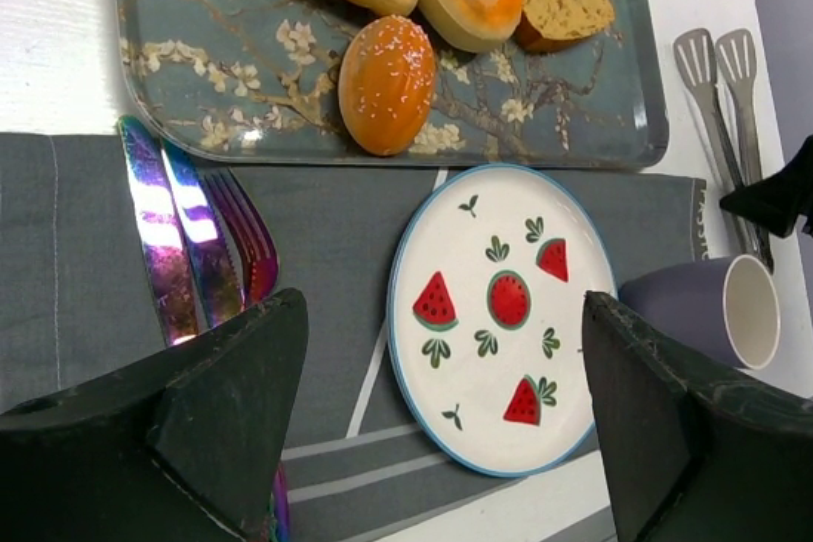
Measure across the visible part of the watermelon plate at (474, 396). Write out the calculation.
Actual size ≈ 20.2 cm
Opposite edges: (471, 468), (523, 168)
Size in the image = √((523 - 471)² + (468 - 168)²) = 304 px
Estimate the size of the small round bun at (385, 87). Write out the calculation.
Actual size ≈ 8.1 cm
Opposite edges: (369, 152), (403, 16)
Size in the image = √((403 - 369)² + (152 - 16)²) = 140 px
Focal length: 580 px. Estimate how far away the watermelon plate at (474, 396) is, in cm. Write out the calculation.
Depth = focal length × actual size / size in the image = 580 × 20.2 / 304 = 38.5 cm
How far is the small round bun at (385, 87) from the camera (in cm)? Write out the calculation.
Depth = focal length × actual size / size in the image = 580 × 8.1 / 140 = 33.6 cm
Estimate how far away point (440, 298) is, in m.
0.365
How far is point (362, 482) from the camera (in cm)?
32.0
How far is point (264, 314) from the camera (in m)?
0.120
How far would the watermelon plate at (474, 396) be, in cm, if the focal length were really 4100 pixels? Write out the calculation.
Depth = focal length × actual size / size in the image = 4100 × 20.2 / 304 = 272.4 cm
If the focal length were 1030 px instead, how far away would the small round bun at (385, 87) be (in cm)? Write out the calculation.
Depth = focal length × actual size / size in the image = 1030 × 8.1 / 140 = 59.6 cm
